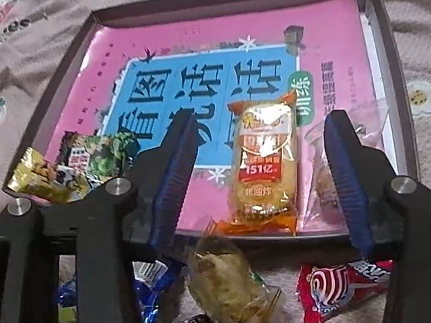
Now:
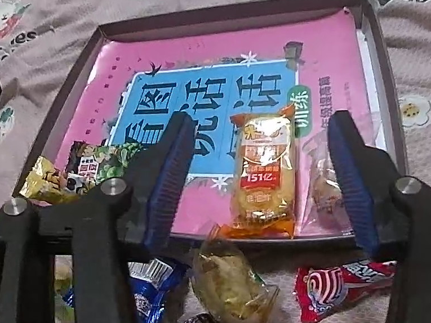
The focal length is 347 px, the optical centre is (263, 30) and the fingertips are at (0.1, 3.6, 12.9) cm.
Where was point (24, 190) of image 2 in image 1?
[12, 183]
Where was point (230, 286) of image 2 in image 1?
[227, 287]
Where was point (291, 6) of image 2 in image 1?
out of view
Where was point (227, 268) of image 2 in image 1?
[224, 267]
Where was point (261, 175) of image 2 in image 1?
[261, 166]
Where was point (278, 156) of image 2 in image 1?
[278, 146]
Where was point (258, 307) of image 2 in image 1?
[258, 309]
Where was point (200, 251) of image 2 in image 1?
[195, 248]
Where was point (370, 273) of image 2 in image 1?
[378, 272]
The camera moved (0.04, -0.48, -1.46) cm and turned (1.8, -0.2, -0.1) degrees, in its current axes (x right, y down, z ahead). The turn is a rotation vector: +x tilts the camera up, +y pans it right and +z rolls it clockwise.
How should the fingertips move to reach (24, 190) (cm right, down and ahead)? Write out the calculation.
In image 1: (12, 183)
Lens distortion: too large to triangulate
Depth ≈ 19.5 cm
Right of the camera ≈ -18.0 cm
Down from the camera ≈ 12.1 cm
From the fingertips = (right, down, depth) − fingertips = (-18.0, 12.1, 19.5) − (0.1, 3.6, 12.9) = (-18.1, 8.5, 6.6) cm
Between the fingers? no
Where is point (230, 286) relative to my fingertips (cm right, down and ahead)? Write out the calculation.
In image 1: (227, 287)
Lens distortion: too large to triangulate
Depth ≈ 14.8 cm
Right of the camera ≈ -1.8 cm
Down from the camera ≈ 13.7 cm
From the fingertips = (right, down, depth) − fingertips = (-1.8, 13.7, 14.8) − (0.1, 3.6, 12.9) = (-1.9, 10.1, 1.9) cm
Between the fingers? no
